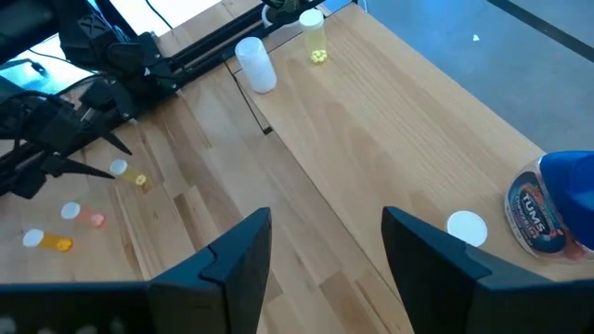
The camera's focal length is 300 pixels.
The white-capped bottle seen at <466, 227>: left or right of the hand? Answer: Relative to the gripper, the white-capped bottle seen at <466, 227> is on the right.
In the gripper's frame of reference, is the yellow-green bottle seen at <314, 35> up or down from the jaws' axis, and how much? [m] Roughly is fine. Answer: For the arm to point straight at the yellow-green bottle seen at <314, 35>, its up/down shift in the gripper's own frame is 0.08 m up.
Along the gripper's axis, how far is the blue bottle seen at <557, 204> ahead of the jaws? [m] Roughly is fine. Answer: Ignoring sideways offset, the blue bottle seen at <557, 204> is ahead of the fingertips along the gripper's pointing direction by 0.08 m.
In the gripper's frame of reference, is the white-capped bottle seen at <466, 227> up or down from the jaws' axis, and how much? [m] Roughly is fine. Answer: The up/down move of the end effector in its own frame that lines it up with the white-capped bottle seen at <466, 227> is 0.06 m down.
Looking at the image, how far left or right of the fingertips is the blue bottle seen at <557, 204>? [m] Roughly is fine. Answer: For the fingers to line up with the blue bottle seen at <557, 204>, the hand should shift 0.16 m to the right.
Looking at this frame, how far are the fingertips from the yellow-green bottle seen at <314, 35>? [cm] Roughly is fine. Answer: The yellow-green bottle seen at <314, 35> lies roughly 28 cm from the fingertips.
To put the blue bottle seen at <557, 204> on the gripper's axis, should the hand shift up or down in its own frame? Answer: For pointing at the blue bottle seen at <557, 204>, the required vertical shift in gripper coordinates is down.
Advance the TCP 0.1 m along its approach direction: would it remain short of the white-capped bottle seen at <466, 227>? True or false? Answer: false
